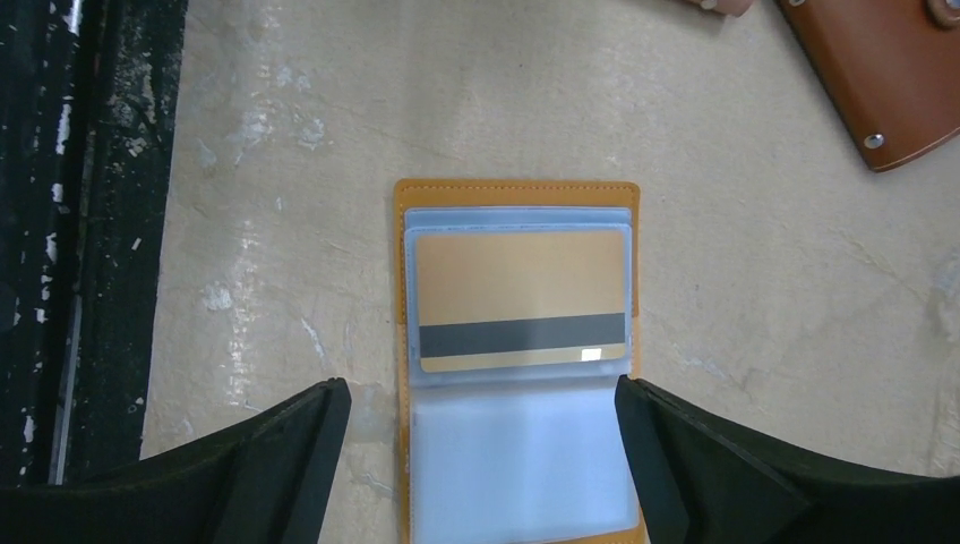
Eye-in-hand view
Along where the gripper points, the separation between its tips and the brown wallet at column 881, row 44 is 0.138 meters.
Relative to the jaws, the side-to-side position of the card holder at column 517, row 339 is 0.015 meters right.
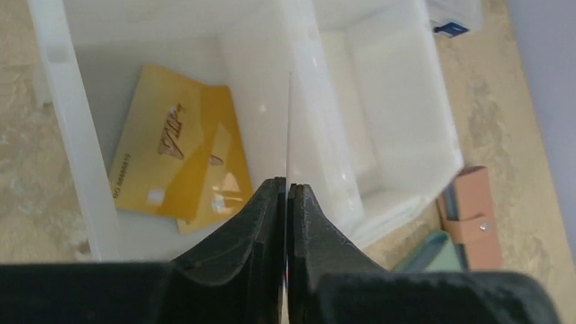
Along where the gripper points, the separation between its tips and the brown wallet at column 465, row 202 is 0.112 meters.
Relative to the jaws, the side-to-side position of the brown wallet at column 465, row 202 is 0.160 meters right.
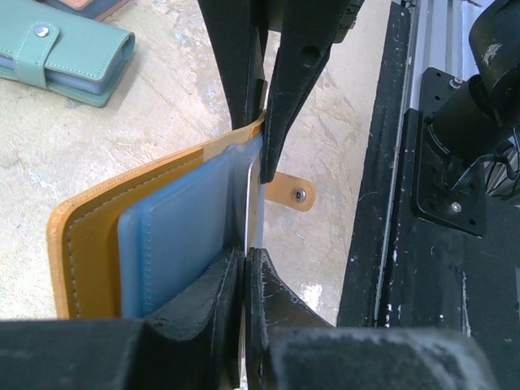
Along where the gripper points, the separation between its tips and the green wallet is 0.175 meters.
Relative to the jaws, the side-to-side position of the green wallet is 0.160 meters left.
